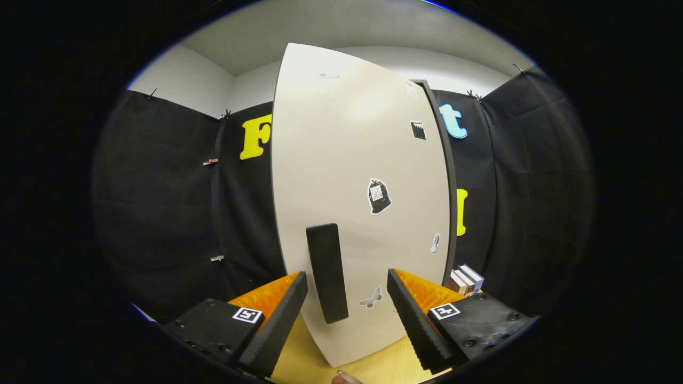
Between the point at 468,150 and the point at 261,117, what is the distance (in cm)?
122.1

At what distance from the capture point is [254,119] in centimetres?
85.2

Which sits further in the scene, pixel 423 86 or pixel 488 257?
pixel 488 257

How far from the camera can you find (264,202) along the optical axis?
2.759 ft

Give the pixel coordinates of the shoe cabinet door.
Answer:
[351,160]

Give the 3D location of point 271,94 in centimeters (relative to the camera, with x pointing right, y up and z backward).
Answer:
(-48.7, 79.4, -87.7)

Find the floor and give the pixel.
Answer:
[389,363]

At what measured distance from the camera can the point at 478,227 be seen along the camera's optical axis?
0.78m

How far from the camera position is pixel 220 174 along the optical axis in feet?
2.81

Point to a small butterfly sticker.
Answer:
[371,301]

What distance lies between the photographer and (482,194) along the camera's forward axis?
771 millimetres

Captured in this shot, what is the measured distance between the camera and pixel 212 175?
83.6 centimetres

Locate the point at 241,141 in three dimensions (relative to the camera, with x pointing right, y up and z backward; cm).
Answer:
(-61.8, 39.3, -85.9)

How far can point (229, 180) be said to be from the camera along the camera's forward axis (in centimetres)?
85.8

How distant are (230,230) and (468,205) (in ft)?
4.43

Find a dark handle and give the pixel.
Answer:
(327,272)

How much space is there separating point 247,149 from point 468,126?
51.43 inches

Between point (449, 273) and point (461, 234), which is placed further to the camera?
point (461, 234)

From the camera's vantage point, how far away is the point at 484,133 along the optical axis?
74.3 centimetres

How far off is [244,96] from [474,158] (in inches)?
62.34

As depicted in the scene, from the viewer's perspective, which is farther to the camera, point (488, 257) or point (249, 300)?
point (488, 257)
